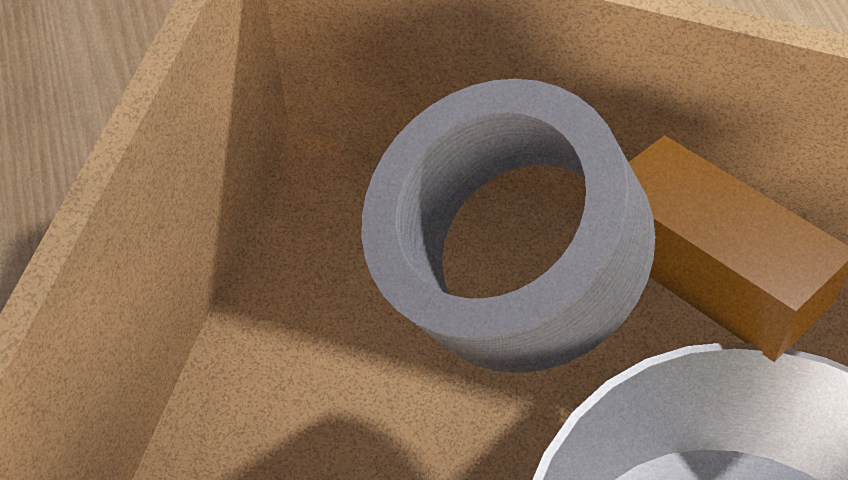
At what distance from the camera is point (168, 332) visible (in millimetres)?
521

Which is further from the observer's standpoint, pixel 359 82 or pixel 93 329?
pixel 359 82

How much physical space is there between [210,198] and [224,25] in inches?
3.46

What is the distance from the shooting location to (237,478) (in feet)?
1.733

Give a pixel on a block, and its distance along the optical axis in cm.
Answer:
(736, 250), 42.3 cm

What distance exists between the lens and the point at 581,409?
1.265ft

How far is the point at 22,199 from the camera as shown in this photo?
610 millimetres

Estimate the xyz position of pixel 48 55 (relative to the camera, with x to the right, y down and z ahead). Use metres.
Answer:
(-0.228, -0.112, 0.660)

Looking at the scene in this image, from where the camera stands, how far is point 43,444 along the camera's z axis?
42.1 centimetres

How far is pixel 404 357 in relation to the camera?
0.560m

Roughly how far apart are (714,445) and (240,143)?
27.1 centimetres

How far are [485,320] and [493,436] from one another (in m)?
0.164

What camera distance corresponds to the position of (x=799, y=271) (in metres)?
0.416

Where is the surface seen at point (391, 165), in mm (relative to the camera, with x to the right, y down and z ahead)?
(-13, -30, 433)

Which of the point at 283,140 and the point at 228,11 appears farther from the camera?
the point at 283,140

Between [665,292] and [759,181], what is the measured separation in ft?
0.268

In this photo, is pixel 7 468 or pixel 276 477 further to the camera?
pixel 276 477

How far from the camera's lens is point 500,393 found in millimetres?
550
